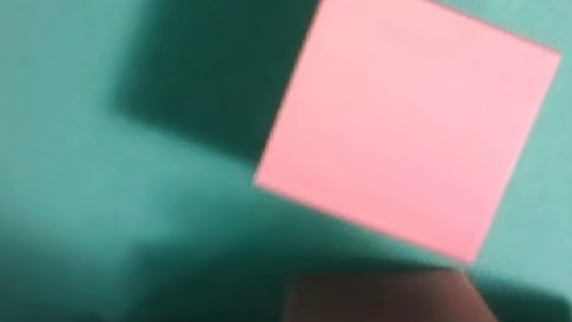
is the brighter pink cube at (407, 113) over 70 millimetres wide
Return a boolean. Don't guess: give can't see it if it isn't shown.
false
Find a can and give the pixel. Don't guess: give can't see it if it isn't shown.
can't see it
